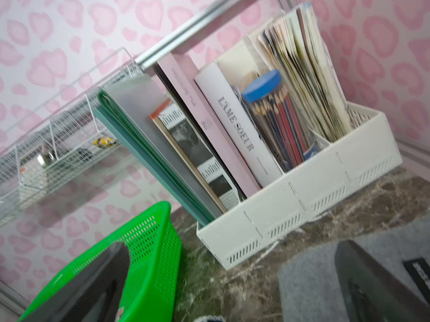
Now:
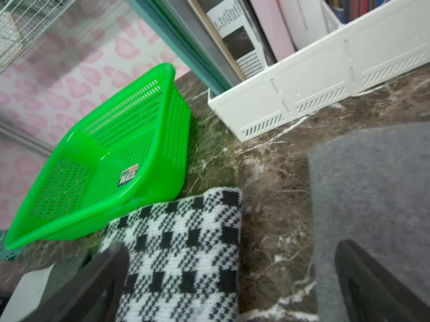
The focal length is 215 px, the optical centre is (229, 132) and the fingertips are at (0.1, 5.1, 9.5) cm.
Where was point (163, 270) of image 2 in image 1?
out of view
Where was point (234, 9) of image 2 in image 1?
[215, 164]
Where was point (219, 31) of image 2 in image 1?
[206, 178]
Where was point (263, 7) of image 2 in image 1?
[233, 164]
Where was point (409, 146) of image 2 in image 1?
[340, 258]
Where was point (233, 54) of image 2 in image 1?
[216, 193]
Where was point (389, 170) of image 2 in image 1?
[330, 279]
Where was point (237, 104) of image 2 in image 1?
[220, 233]
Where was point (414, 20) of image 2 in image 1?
[328, 168]
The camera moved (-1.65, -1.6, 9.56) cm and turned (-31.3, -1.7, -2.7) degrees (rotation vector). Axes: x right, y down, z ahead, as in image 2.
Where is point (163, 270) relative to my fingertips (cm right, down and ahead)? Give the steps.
Match in image 1: out of view, so can't triangulate
Estimated depth ≈ 23.4 cm
Right of the camera ≈ -7.2 cm
Down from the camera ≈ 14.0 cm
From the fingertips = (right, down, depth) - fingertips = (-7.2, 14.0, 23.4) - (0.1, 5.1, 9.5) = (-7.3, 8.9, 13.9) cm
If I closed now, would that point be between the fingertips? no
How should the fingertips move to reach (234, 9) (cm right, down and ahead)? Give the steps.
Match in image 1: (215, 164)
Lens distortion: small, but non-square pixels can throw off triangulation
Estimated depth ≈ 24.9 cm
Right of the camera ≈ 0.6 cm
Down from the camera ≈ -13.3 cm
From the fingertips = (right, down, depth) - fingertips = (0.6, -13.3, 24.9) - (0.1, 5.1, 9.5) = (0.5, -18.4, 15.4) cm
If I closed now, would that point be between the fingertips? no
